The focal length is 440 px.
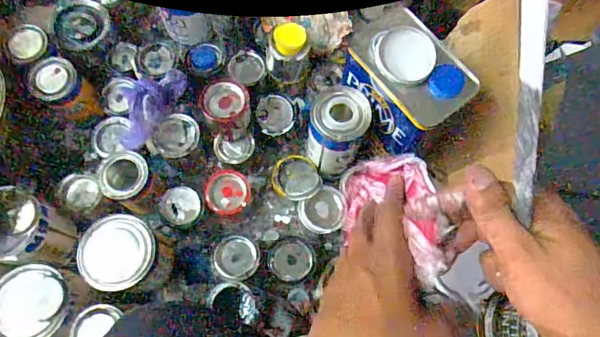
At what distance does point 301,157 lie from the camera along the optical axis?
74.6 centimetres

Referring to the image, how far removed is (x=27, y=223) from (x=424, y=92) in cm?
56.8

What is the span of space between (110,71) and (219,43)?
0.19 metres

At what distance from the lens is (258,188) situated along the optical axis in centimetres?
77.4

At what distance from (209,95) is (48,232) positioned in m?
0.30

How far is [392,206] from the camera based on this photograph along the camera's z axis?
338 mm

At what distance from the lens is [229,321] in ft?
2.13

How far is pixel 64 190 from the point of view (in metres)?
0.68

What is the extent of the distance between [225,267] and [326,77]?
1.207ft

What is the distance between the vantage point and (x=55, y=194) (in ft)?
2.20

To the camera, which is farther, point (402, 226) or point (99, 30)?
point (99, 30)

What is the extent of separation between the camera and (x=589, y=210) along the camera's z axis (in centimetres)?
77.4

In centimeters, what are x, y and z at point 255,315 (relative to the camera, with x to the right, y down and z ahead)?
(-6.6, 21.7, 65.0)

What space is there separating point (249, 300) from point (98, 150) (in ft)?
1.14

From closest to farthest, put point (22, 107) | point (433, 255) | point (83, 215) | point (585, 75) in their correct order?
point (433, 255), point (22, 107), point (83, 215), point (585, 75)

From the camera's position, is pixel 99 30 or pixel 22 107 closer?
pixel 22 107

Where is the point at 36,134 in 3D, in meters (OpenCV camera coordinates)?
(-0.389, -0.051, 0.650)

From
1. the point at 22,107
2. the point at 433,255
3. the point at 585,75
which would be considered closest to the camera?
the point at 433,255

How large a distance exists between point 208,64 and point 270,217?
28.5 cm

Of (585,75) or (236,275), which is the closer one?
(236,275)

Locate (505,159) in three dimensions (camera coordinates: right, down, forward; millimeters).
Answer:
(314, -14, 674)

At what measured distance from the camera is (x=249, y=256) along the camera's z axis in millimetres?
671

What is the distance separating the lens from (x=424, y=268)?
1.039ft
